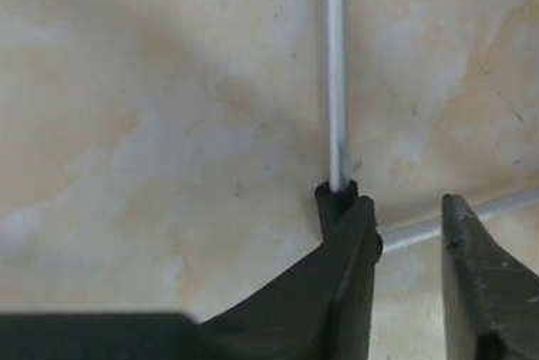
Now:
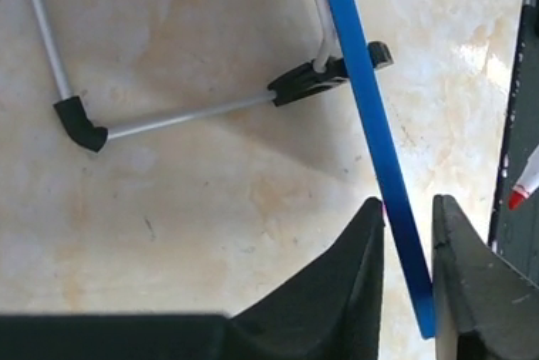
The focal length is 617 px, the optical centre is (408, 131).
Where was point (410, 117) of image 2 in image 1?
out of view
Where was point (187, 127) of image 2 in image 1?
hidden
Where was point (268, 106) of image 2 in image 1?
out of view
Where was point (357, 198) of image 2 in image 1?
out of view
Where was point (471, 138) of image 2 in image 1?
out of view
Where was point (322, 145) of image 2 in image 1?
out of view
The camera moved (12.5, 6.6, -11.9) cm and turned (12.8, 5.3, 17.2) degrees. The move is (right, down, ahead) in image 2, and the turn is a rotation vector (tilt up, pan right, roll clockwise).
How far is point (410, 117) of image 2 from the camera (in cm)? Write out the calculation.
In image 1: out of view, so can't triangulate
Depth by eye ≈ 40.5 cm
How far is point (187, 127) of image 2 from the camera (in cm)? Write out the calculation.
In image 1: hidden, so can't triangulate
Depth by eye ≈ 30.1 cm
